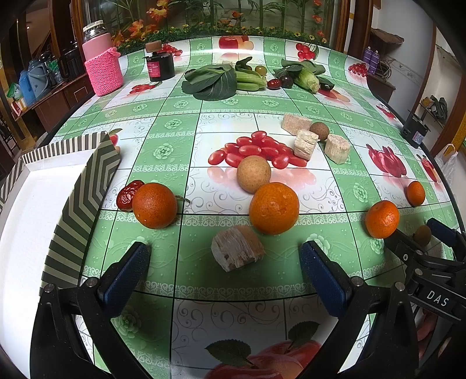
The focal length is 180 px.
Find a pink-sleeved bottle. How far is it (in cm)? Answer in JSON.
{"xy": [103, 70], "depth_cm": 24.9}
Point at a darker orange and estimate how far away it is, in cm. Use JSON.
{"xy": [154, 205], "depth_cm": 10.3}
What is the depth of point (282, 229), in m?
0.103
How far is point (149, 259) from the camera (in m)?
0.107
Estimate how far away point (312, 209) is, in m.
0.129
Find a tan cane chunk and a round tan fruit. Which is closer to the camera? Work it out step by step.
Tan cane chunk: at (237, 252), depth: about 9.1 cm
Round tan fruit: at (253, 174), depth: about 12.4 cm
Comparison: 9.1 < 12.4
Closer to the camera: tan cane chunk
